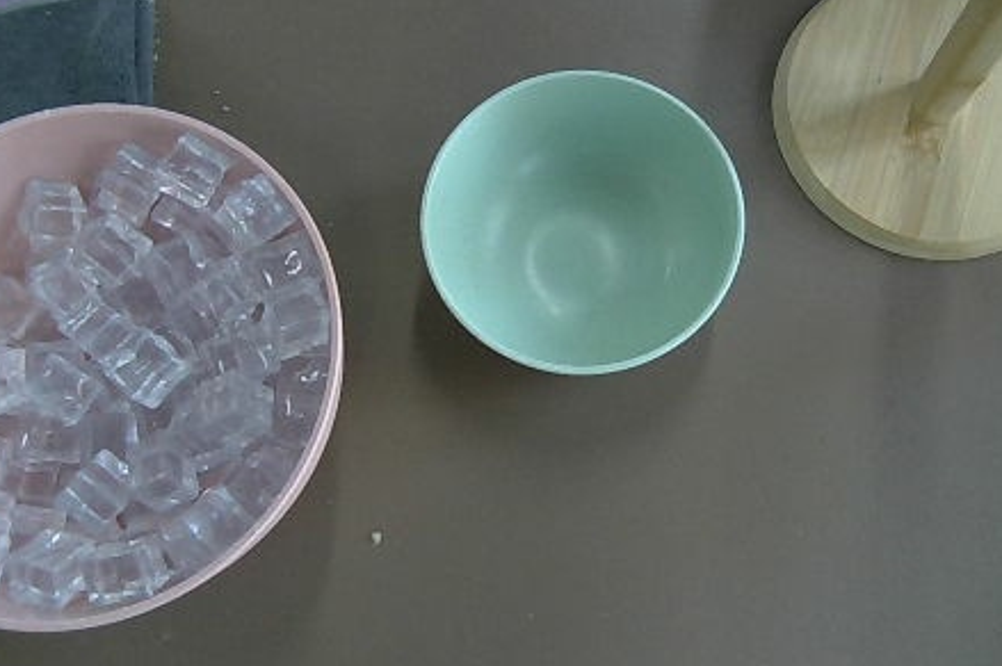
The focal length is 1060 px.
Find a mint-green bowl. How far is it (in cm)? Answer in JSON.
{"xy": [583, 197], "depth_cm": 48.5}
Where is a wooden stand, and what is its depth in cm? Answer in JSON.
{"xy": [932, 92], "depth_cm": 47.3}
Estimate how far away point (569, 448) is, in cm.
47.1
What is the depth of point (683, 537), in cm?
45.9
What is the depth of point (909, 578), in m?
0.452
